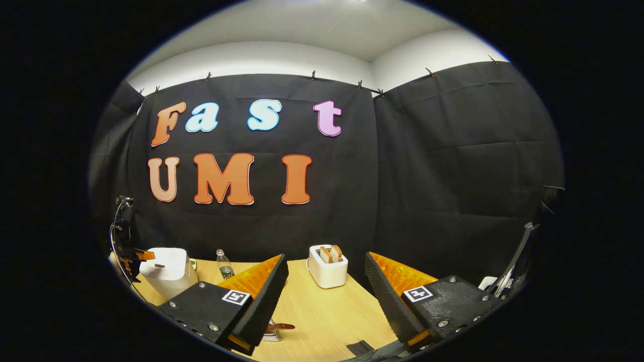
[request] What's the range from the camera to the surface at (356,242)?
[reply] 40.5 inches
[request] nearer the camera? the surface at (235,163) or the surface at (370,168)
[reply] the surface at (235,163)
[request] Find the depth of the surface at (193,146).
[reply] 26.5 inches
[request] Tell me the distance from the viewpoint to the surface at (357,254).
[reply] 40.8 inches
